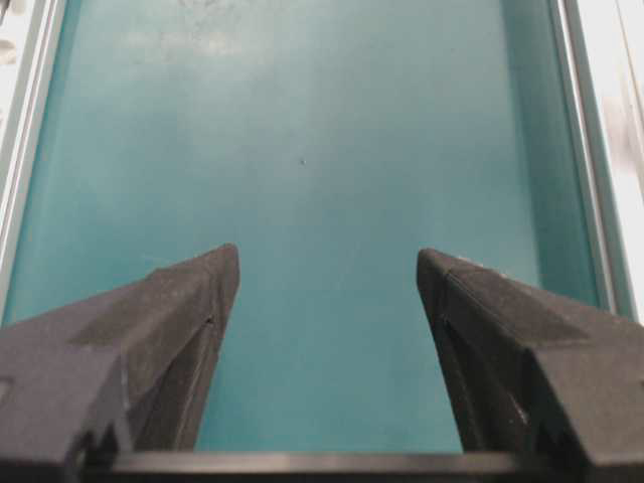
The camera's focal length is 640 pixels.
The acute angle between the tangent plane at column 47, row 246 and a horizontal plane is 0°.
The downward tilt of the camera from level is 68°.
